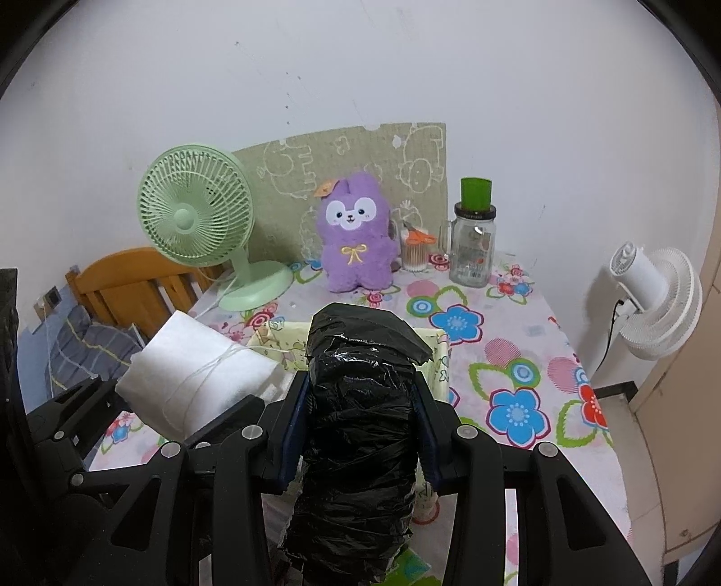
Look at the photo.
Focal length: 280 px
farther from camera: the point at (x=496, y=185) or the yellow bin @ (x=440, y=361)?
point at (x=496, y=185)
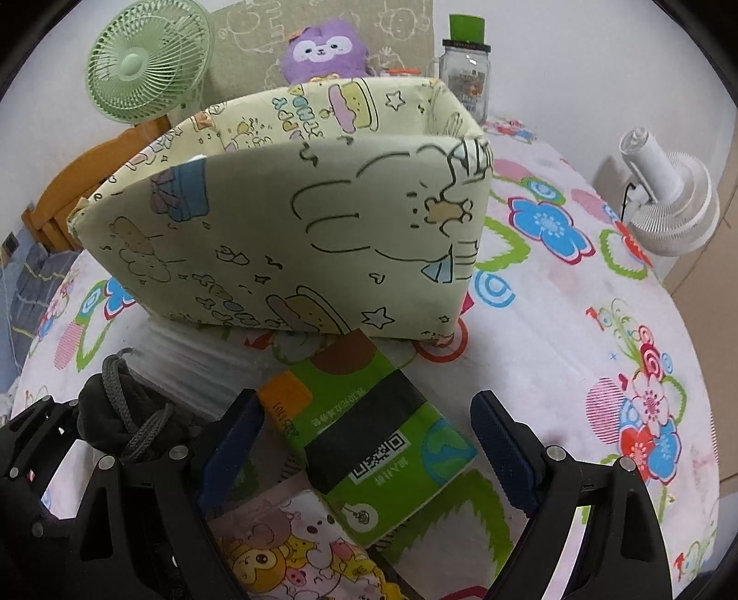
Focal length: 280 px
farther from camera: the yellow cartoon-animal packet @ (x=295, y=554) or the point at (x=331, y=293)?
point at (x=331, y=293)
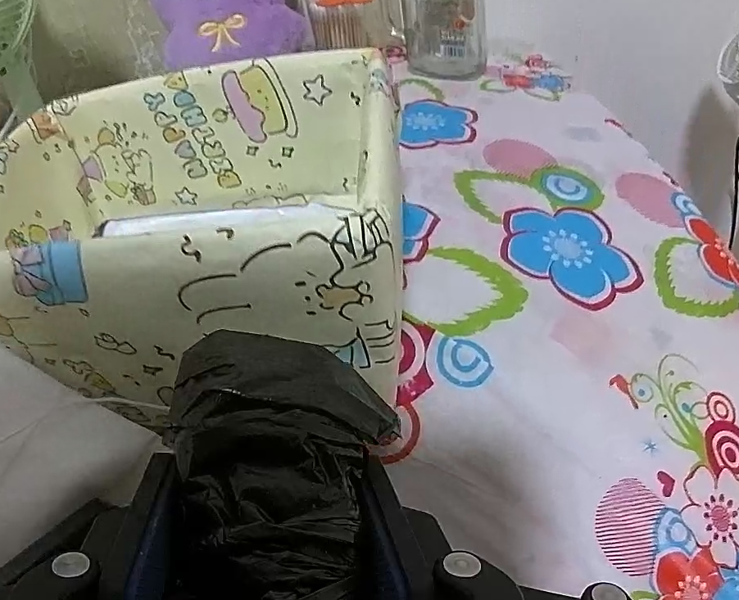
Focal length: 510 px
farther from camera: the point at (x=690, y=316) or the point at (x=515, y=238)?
point at (x=515, y=238)
